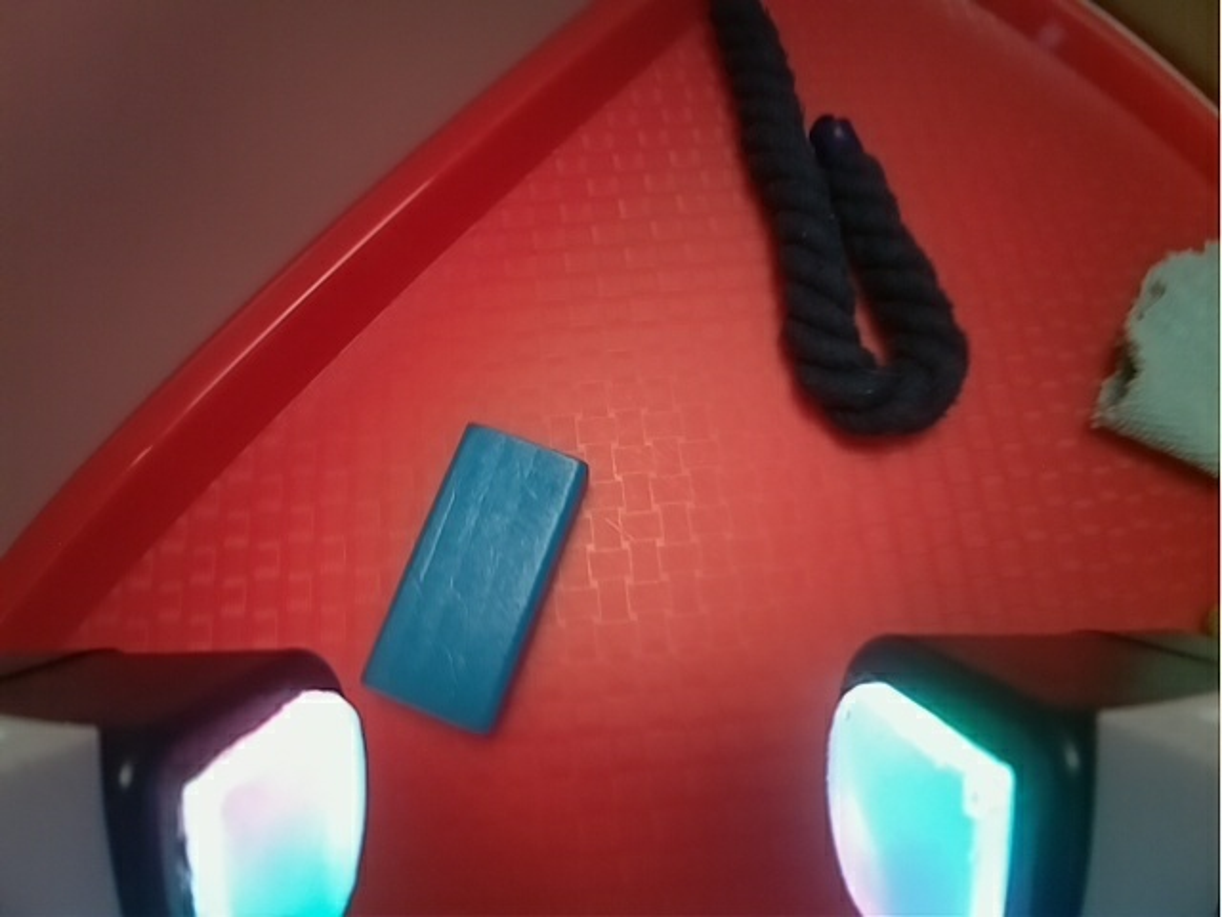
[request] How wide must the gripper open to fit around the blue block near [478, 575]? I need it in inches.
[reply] 1.2 inches
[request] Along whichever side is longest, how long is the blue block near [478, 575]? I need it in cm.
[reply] 6.2 centimetres
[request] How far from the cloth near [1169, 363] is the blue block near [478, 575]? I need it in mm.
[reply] 192 millimetres
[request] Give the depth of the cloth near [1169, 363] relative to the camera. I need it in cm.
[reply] 15.7 centimetres
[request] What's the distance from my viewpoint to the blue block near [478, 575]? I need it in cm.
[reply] 13.8 centimetres
